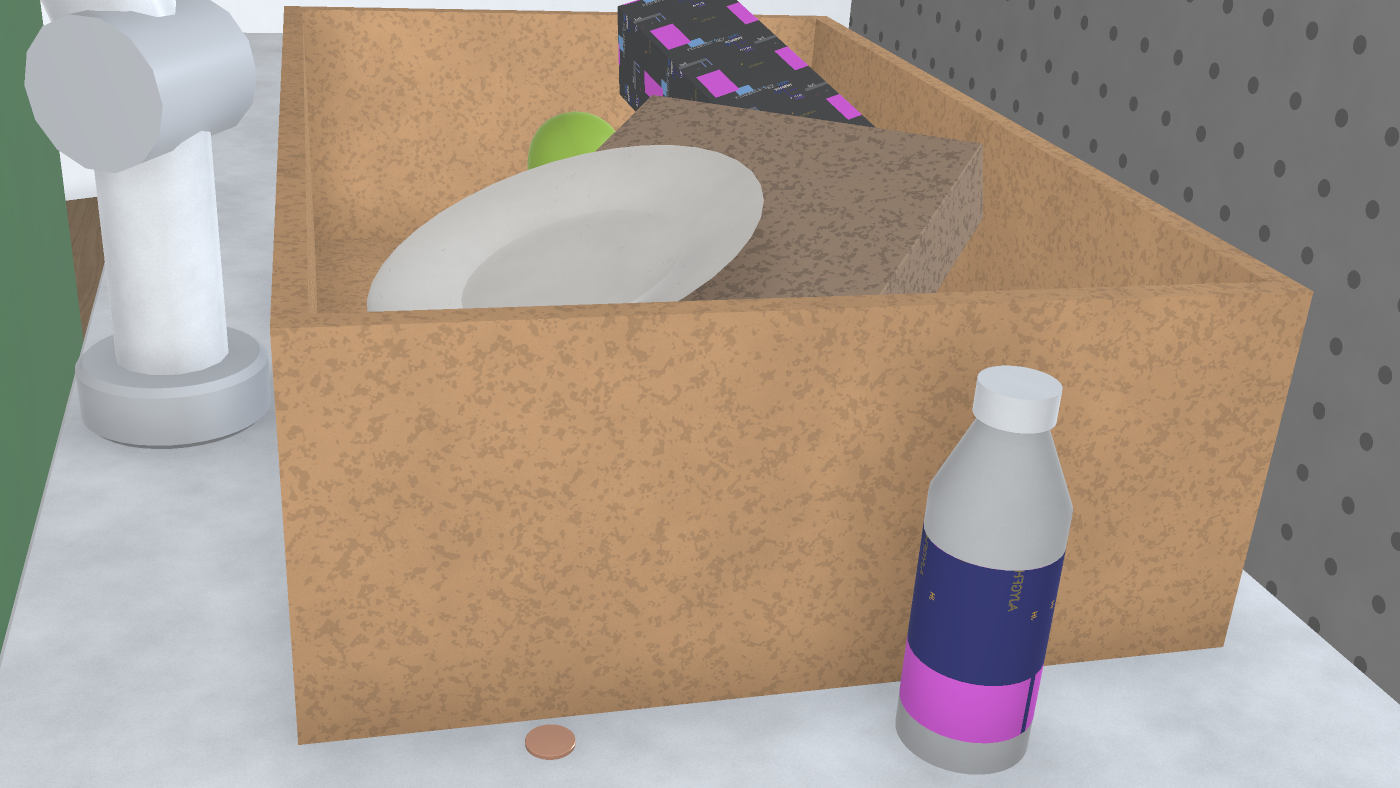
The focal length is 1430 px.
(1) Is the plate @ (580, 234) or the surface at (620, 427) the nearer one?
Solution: the surface at (620, 427)
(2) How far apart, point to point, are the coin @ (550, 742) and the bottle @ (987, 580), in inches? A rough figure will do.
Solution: 7 inches
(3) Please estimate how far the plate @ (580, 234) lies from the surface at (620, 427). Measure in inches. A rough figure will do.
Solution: 7 inches
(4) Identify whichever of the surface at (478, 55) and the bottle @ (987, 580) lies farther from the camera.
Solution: the surface at (478, 55)
